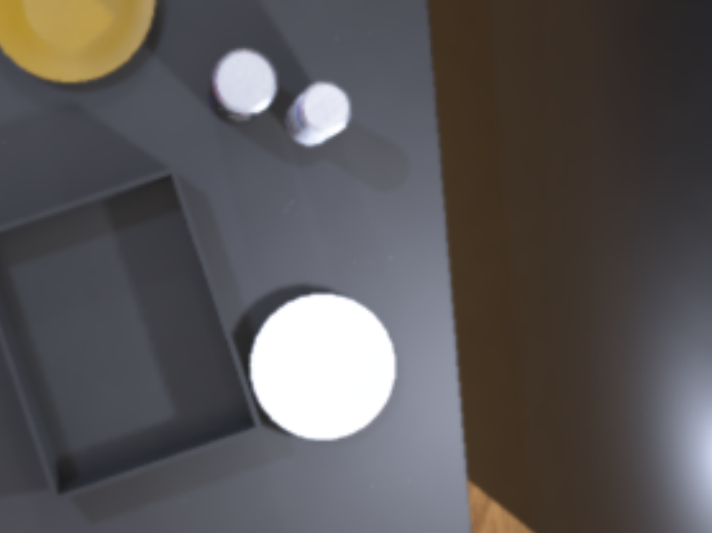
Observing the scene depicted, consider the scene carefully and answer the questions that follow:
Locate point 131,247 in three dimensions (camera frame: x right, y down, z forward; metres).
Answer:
(-0.251, -0.021, 1.196)

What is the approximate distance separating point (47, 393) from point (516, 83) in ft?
2.27

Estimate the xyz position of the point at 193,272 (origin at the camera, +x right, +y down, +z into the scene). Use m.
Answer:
(-0.183, 0.008, 1.209)

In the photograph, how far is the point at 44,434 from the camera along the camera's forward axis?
1163mm

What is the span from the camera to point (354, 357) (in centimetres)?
124.2

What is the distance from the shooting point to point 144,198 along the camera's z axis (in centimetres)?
119.8

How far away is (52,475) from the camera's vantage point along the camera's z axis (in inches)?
44.43

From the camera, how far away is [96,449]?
1.20 m

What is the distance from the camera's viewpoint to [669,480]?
3.533 ft

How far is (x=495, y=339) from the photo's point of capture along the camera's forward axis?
5.197 ft

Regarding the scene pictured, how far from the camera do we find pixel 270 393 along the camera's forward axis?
121.5cm

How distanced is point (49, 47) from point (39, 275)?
256mm

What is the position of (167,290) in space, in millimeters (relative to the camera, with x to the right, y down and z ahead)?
(-212, 28, 1205)

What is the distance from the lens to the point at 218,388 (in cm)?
121.8
